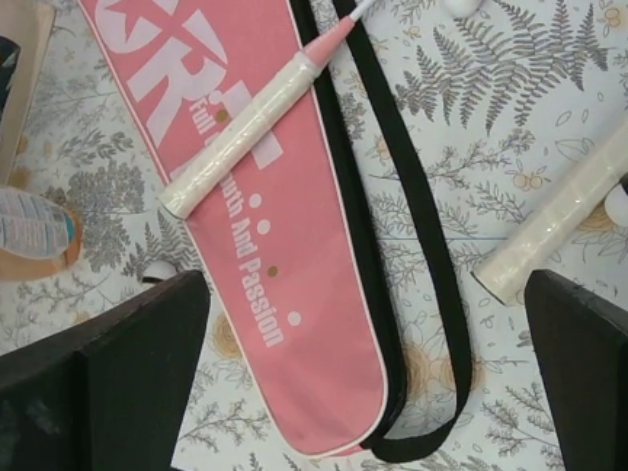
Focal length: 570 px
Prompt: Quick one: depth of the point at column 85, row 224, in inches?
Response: 23

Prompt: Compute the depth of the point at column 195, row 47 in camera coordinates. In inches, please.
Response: 20

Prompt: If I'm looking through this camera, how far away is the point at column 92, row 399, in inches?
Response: 4

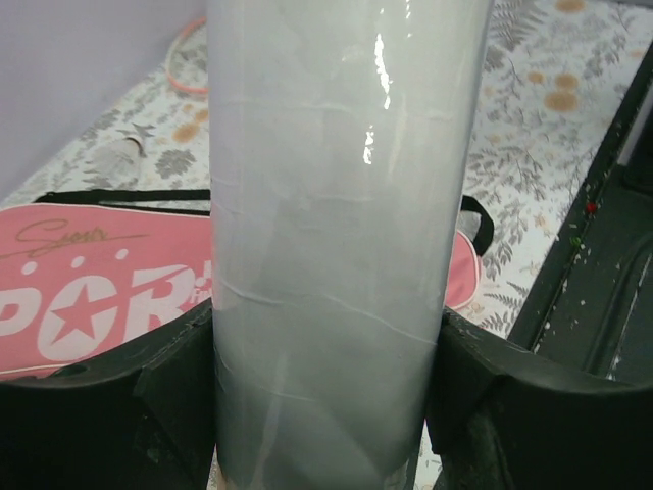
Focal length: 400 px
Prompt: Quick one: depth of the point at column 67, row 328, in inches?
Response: 18

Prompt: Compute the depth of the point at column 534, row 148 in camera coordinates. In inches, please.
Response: 19

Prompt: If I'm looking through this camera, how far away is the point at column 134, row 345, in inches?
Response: 4

